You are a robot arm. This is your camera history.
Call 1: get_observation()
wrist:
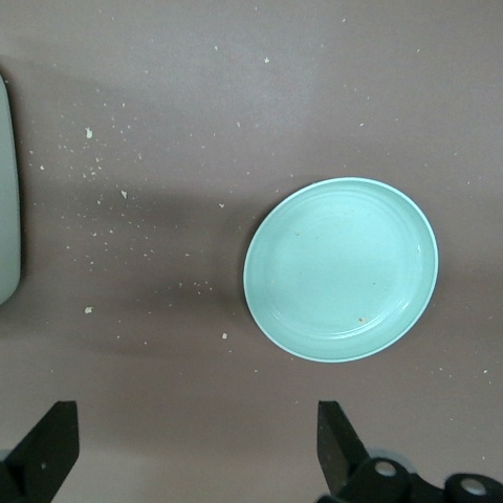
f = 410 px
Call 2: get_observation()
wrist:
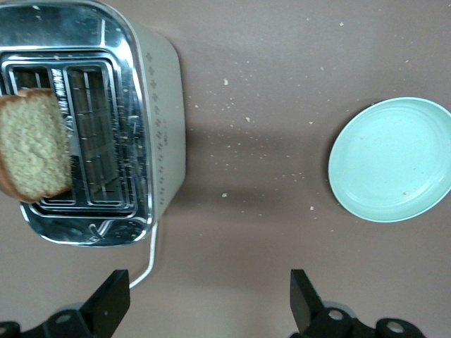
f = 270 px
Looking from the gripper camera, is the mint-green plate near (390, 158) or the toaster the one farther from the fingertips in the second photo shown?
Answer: The mint-green plate
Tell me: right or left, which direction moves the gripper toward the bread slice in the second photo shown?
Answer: Left
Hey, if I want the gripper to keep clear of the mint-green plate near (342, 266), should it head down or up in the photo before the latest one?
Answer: Down
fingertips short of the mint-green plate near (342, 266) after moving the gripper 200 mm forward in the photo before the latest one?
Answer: Yes
